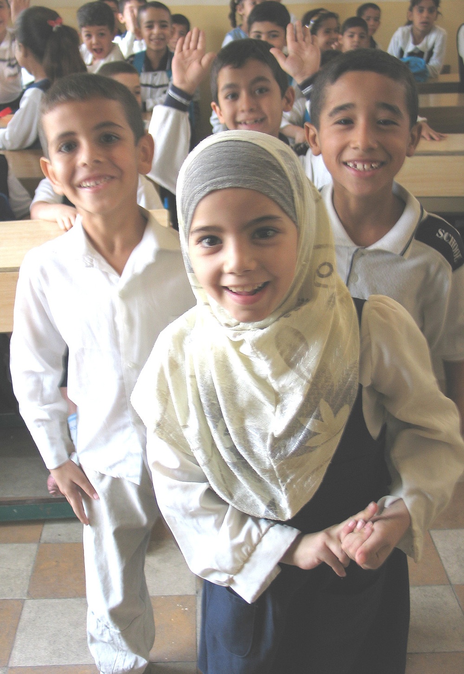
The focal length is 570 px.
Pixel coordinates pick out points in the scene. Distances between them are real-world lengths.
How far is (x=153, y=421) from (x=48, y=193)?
4.08ft

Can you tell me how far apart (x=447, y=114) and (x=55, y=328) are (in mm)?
3372

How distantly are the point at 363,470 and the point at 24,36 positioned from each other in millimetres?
2978

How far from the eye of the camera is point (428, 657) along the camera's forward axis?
1.51 metres

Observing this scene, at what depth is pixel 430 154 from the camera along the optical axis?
2.48 metres

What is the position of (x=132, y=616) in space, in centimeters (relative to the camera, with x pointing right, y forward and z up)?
(-23, 133, -65)

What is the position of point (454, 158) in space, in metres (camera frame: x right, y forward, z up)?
(0.97, 2.46, 0.78)

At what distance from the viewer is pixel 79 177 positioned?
1108 millimetres

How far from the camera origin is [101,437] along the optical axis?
1229 mm

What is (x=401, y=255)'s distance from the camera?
3.74 ft

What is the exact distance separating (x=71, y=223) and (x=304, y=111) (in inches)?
98.2

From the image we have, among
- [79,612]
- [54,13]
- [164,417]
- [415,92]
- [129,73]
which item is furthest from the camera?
[54,13]

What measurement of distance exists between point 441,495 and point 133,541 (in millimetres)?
727

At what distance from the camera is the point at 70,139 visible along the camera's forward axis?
3.68 ft

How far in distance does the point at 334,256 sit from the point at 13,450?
6.25 feet

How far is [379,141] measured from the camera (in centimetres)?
113

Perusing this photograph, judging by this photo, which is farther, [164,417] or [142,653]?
[142,653]

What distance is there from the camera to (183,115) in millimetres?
1854

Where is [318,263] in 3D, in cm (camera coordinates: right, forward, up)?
(12, 80, 10)

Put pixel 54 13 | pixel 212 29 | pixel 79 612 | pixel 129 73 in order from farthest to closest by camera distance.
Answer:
pixel 212 29 > pixel 54 13 > pixel 129 73 > pixel 79 612

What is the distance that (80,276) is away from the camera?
1.16 meters

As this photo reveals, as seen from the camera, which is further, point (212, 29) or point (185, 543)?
point (212, 29)

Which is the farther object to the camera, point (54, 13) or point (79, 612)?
point (54, 13)
